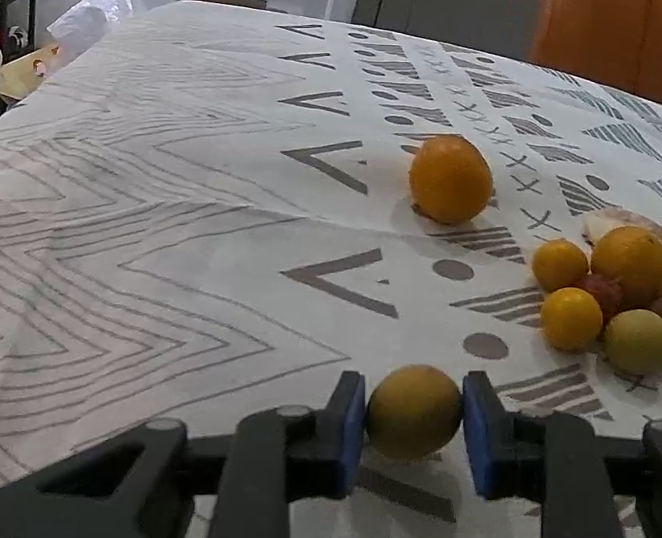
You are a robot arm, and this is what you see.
the small yellow-orange fruit near 413,410 depth value (inches): 5
the patterned tablecloth near 103,222 depth value (inches): 9
measured distance the small yellow-orange fruit near 413,410 to point 64,342 (inches): 4
point 74,364 depth from viewpoint (inches): 7
distance between the patterned tablecloth near 103,222 and point 578,109 (inches): 16
